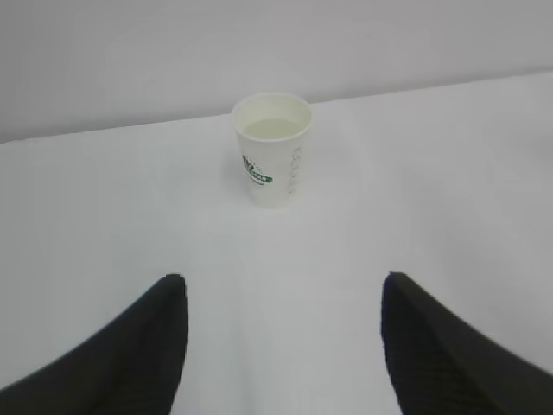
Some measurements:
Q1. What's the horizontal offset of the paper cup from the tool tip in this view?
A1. left by 0.4 in

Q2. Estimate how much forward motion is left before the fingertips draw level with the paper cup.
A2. roughly 15.0 in

